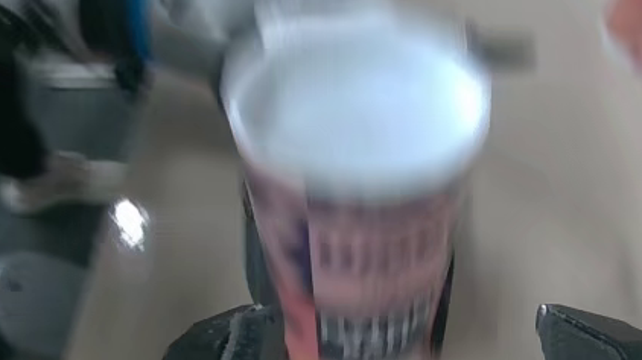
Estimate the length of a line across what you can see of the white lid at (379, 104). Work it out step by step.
Actual span ≈ 6.7 cm
Edge pixels: (225, 104), (489, 104)
Span in pixels = 489 − 225 = 264 px
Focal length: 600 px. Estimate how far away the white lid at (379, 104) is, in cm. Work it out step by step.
Depth = focal length × actual span ÷ span in pixels = 600 × 6.7 ÷ 264 = 15.2 cm
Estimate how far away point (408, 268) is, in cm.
17.0
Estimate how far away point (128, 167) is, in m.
0.332
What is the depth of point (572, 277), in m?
0.293
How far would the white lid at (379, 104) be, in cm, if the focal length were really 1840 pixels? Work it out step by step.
Depth = focal length × actual span ÷ span in pixels = 1840 × 6.7 ÷ 264 = 46.7 cm
